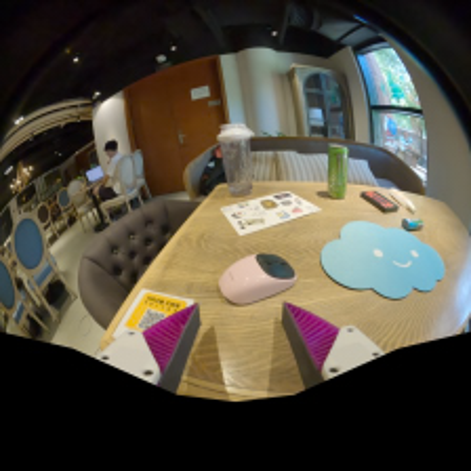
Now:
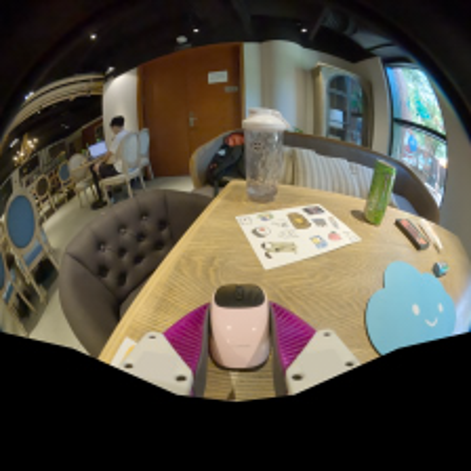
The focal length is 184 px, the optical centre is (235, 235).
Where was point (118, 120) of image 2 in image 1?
[112, 144]
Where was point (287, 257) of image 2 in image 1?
[256, 227]
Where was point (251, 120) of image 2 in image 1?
[223, 134]
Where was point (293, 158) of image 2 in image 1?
[276, 161]
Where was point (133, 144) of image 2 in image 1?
[128, 165]
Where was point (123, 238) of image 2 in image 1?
[132, 243]
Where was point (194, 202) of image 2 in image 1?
[190, 208]
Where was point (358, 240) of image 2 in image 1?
[318, 210]
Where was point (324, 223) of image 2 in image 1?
[290, 203]
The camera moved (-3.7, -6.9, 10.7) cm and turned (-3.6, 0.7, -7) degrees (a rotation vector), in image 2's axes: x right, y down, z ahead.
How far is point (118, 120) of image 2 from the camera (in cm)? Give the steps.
Same point in image 1: (112, 144)
Lens distortion: too large to triangulate
Depth by eye ~ 172.4 cm
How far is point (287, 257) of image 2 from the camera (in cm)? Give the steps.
Same point in image 1: (256, 227)
Lens distortion: small
With the camera's turn undone = (256, 227) rotated by (3.6, -0.7, 7) degrees = (255, 218)
Shift in y = 218 - 257 = -39 px
Pixels from centre = 218 - 235 = -17 px
Depth = (focal length * move down - pixels from centre * move ahead) / shift = (184 * (-6.9) - (-17) * 10.7) / (-39) = (-1269.6 - (-181.9)) / (-39) = -1087.7 / (-39) = 27.9 cm
